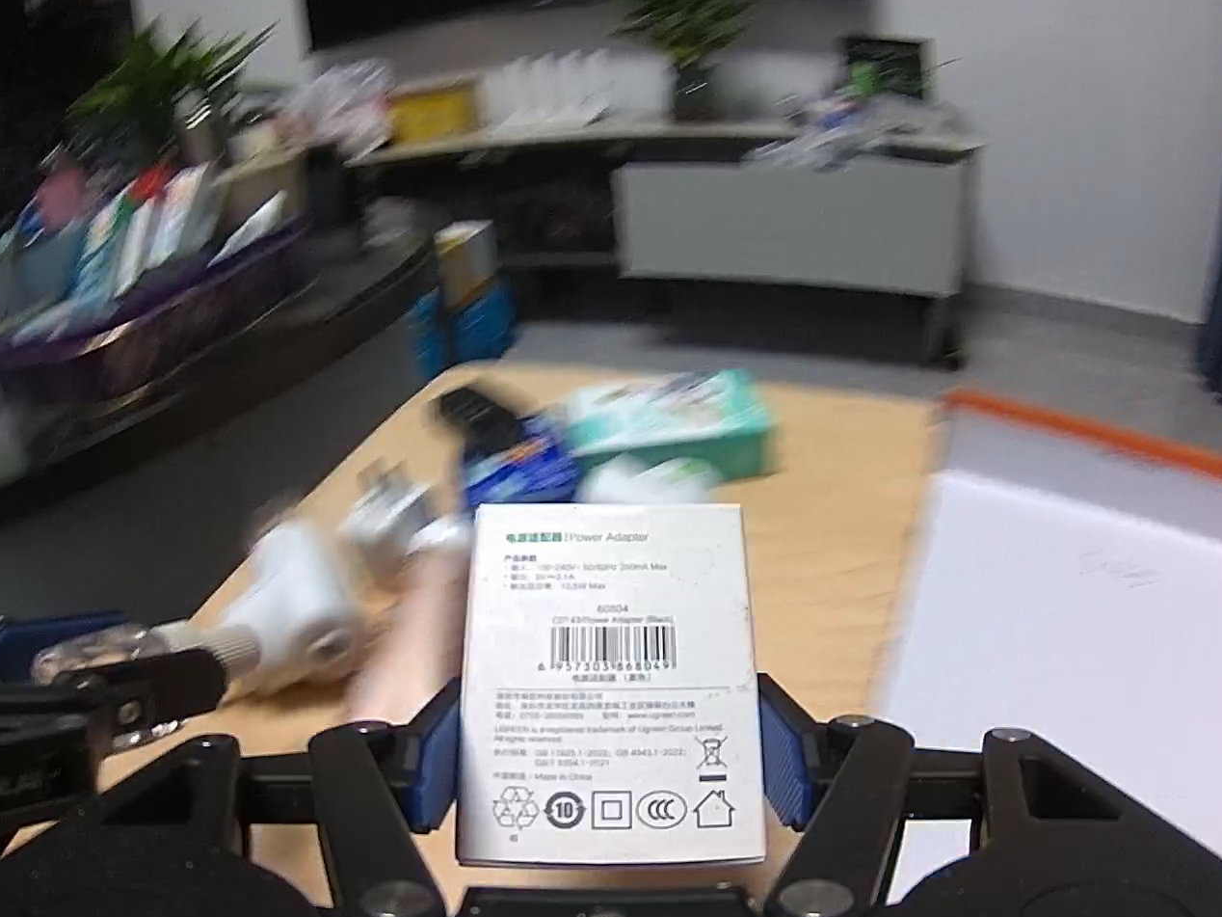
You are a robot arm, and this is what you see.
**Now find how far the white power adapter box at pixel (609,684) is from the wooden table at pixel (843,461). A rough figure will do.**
30 centimeters

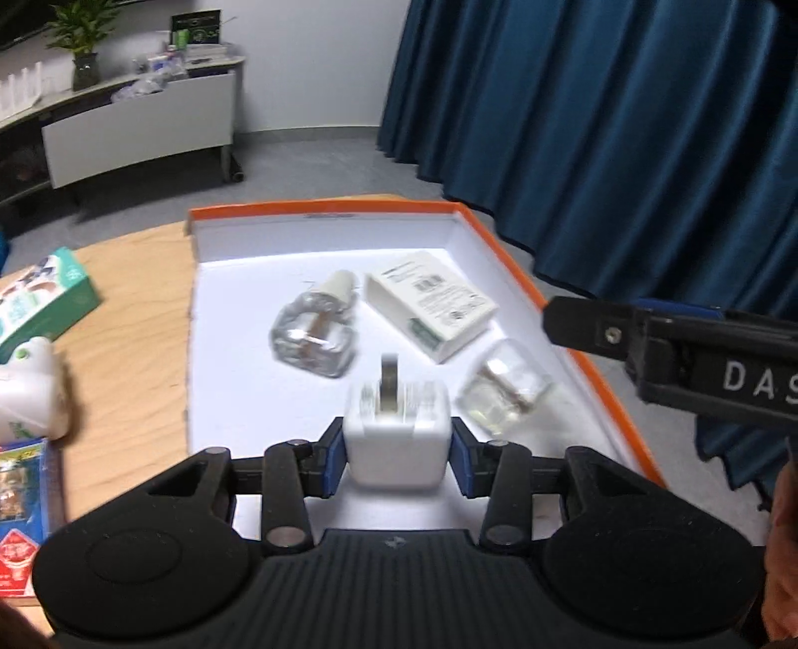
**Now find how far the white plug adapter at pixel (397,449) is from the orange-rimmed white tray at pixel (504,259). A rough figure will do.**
19 centimeters

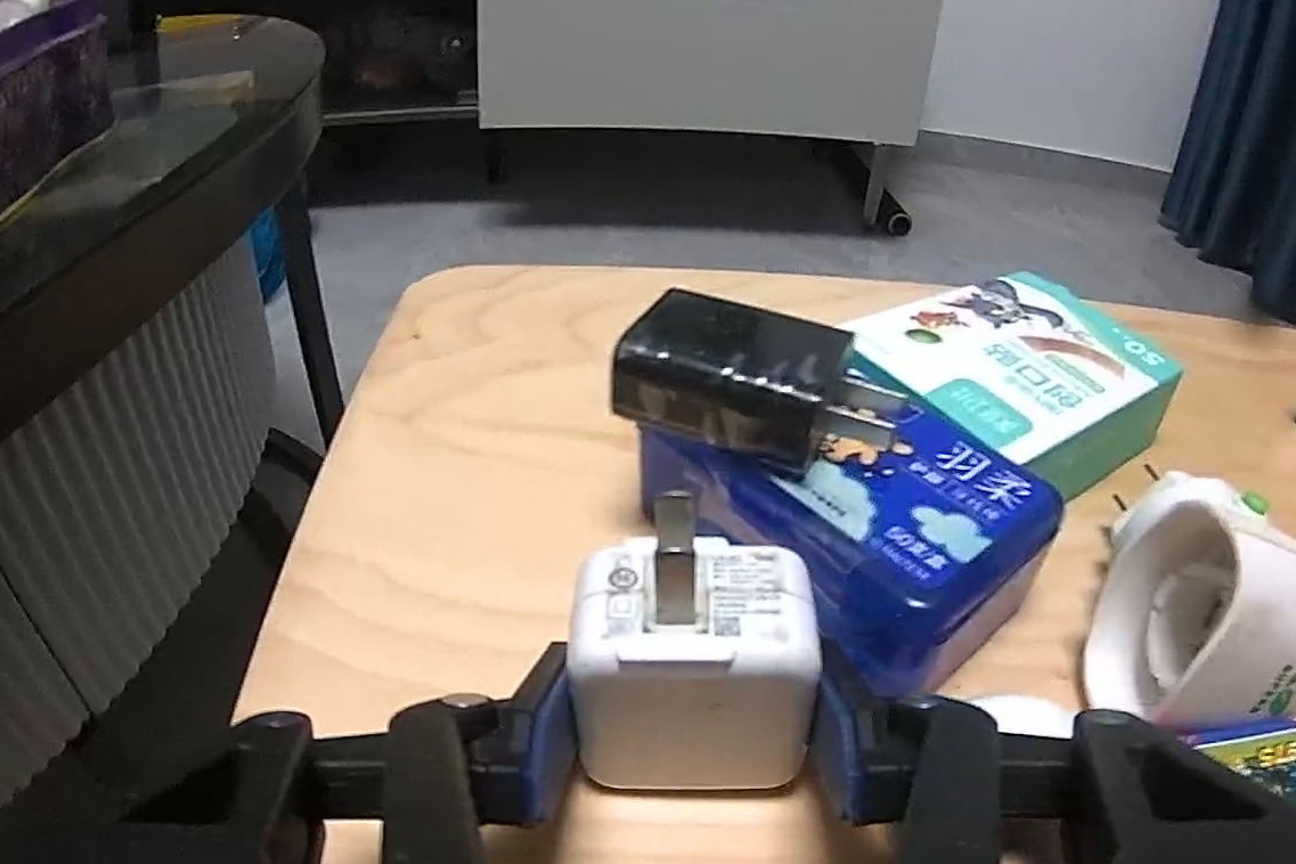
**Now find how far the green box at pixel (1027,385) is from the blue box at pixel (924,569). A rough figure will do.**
9 centimeters

